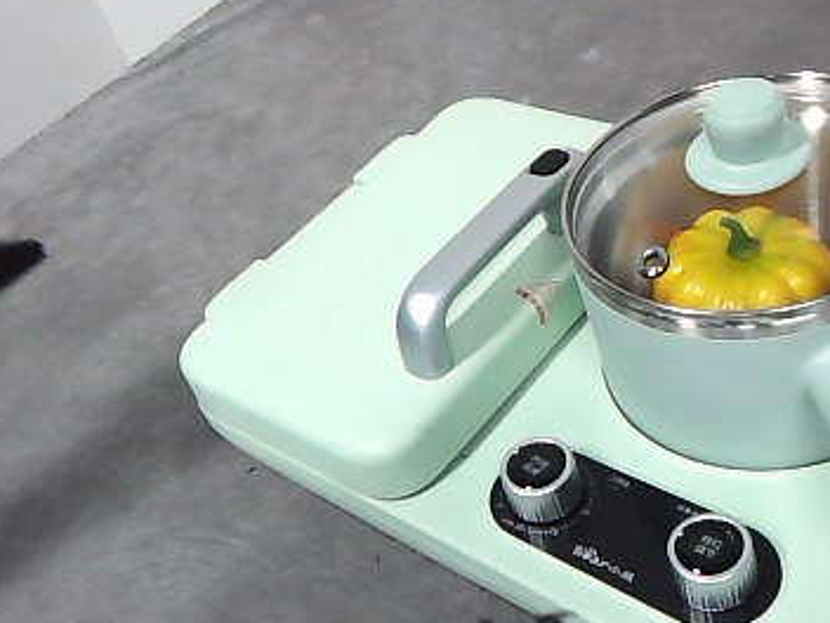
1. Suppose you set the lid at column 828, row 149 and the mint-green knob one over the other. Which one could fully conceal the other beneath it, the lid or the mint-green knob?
the lid
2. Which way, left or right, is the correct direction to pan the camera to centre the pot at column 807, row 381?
right
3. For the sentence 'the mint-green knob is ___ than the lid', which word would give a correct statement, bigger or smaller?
smaller
